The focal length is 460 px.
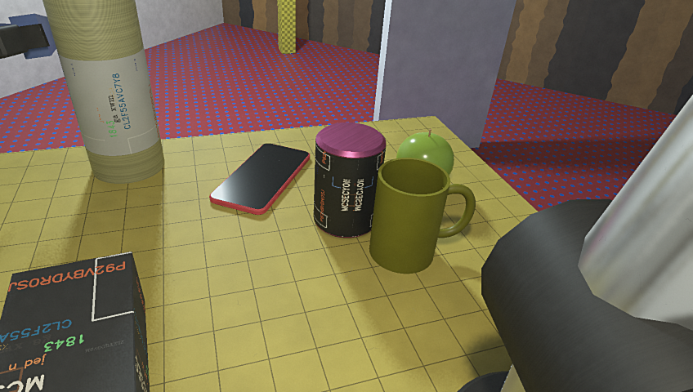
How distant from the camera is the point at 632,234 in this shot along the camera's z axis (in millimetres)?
189

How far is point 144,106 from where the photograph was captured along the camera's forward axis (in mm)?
550

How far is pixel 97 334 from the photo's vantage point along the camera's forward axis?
12.69 inches

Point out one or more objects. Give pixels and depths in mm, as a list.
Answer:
- phone (260,179): 591 mm
- can (346,178): 469 mm
- mug (413,215): 435 mm

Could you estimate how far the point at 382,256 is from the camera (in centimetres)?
47.6

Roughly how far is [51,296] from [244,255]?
18.0 centimetres

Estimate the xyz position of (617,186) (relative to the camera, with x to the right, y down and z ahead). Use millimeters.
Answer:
(1301, -45, 2232)

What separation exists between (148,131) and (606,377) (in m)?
0.538

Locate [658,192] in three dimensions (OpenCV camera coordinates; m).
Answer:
(0.122, -0.001, 0.182)

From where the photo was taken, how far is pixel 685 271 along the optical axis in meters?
0.173

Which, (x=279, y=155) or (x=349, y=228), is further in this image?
(x=279, y=155)

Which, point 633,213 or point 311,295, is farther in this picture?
point 311,295

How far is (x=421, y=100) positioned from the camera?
2.191 m

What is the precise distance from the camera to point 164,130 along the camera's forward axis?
241.6 cm

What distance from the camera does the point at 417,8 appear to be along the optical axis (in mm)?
1932

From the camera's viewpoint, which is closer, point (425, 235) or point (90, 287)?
point (90, 287)

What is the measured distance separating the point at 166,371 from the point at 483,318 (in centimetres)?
28.0

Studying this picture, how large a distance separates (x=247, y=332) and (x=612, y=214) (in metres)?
0.306
